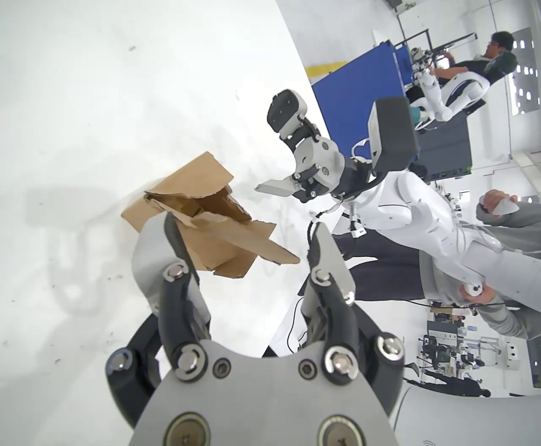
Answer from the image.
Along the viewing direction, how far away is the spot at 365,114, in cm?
112.4 cm.

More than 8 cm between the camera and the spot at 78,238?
Yes.

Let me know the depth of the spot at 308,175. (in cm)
It's roughly 23.9 cm from the lens.

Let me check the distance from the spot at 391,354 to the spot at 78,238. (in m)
0.243 m

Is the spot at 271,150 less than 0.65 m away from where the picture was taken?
Yes.

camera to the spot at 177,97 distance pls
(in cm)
Maybe 25.9 cm.

